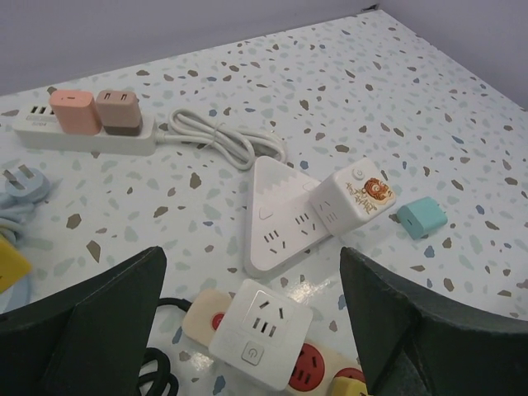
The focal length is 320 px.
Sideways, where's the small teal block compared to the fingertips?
right 7.6 in
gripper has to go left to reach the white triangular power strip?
no
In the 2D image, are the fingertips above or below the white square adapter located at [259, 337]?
above
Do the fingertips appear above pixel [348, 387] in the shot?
yes
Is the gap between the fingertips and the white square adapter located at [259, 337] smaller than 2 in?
no
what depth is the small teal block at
around 15.2 in
